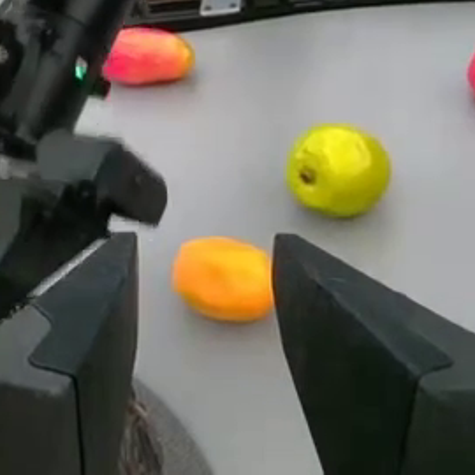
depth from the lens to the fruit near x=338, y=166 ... 0.409 m.
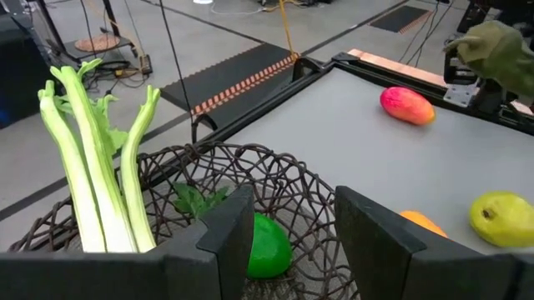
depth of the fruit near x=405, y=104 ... 0.544 m.
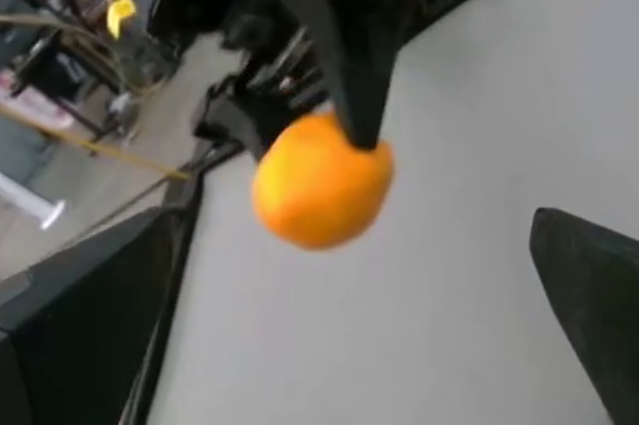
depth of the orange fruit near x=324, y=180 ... 0.193 m.
